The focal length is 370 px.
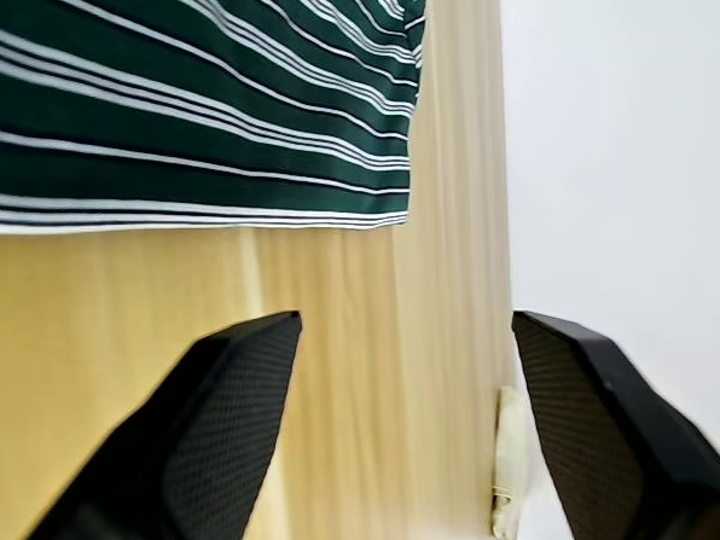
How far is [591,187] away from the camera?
577mm

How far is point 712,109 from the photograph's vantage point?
1.631 feet

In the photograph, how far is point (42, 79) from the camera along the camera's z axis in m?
0.104

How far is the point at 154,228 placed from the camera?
0.406 feet

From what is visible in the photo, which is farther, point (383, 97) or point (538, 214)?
point (538, 214)

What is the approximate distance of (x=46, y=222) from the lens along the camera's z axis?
107 millimetres

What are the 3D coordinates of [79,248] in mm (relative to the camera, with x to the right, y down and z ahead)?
(-85, -6, 114)

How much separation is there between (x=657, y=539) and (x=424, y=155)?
0.306 meters

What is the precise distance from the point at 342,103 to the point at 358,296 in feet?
0.369

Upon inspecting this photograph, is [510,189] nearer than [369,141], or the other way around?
[369,141]

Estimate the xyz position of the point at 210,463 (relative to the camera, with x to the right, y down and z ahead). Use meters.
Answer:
(-0.024, 0.031, 0.059)

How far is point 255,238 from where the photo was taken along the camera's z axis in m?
0.164

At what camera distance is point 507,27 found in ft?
2.007

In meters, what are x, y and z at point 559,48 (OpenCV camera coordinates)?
(0.311, -0.343, 0.583)

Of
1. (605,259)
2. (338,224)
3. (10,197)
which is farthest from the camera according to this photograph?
(605,259)

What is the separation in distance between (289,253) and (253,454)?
121 mm

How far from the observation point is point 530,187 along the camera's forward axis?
2.029ft

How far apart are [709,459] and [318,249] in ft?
0.573

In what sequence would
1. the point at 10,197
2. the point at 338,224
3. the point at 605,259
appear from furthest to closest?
the point at 605,259 > the point at 338,224 > the point at 10,197

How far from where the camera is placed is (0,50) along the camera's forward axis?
97mm

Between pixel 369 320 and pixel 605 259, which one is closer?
pixel 369 320

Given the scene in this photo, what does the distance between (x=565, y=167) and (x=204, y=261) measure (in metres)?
0.616
